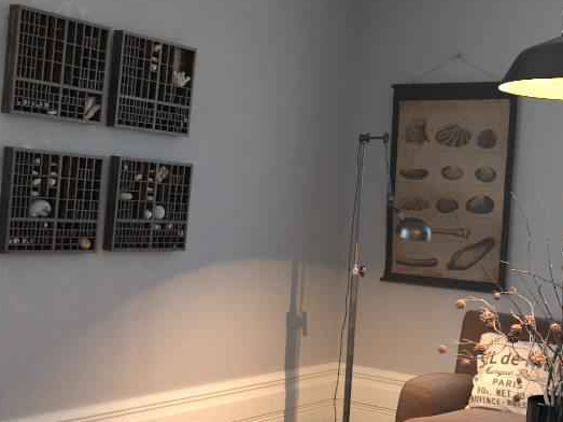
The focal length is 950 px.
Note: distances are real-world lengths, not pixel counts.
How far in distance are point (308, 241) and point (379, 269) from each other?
1.53 ft

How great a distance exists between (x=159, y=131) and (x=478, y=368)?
1.82m

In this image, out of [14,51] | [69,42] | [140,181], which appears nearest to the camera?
[14,51]

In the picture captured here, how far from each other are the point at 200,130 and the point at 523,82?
2092 mm

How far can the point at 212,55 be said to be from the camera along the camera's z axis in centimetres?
471

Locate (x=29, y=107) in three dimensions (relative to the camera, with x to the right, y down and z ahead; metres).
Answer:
(-0.99, -0.41, 3.80)

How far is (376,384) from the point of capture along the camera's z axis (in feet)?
18.1

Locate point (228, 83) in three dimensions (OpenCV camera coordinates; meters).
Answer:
(-0.26, -0.64, 4.81)

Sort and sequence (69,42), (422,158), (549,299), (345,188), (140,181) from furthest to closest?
(345,188), (422,158), (549,299), (140,181), (69,42)

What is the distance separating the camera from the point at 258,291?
5094 millimetres

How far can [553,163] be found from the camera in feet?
16.2

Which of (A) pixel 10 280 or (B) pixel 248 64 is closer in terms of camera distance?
(A) pixel 10 280

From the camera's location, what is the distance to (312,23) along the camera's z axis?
5.36m

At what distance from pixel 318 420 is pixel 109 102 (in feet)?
7.79

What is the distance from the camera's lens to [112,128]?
421cm

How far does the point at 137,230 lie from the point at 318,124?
1.55 meters

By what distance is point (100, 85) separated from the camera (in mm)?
4080

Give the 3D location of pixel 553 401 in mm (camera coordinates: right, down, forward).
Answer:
(792, 553, 2734)

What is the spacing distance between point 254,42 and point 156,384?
1804 millimetres

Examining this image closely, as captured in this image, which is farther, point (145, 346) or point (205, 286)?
point (205, 286)

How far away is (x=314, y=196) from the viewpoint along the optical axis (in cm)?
546

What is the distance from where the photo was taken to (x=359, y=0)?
5.70 metres

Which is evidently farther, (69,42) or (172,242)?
(172,242)
